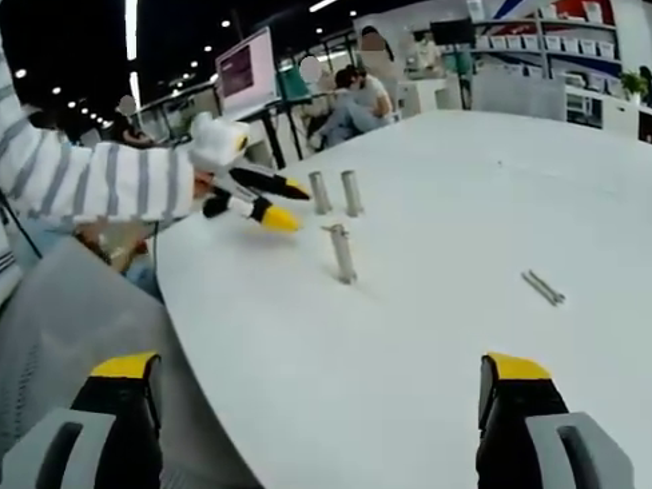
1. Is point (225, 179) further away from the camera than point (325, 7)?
Nope.
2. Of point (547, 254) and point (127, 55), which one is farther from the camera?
Point (127, 55).
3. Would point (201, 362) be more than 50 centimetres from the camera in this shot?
Nope.
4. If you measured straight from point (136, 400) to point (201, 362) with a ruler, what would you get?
19.4 centimetres.
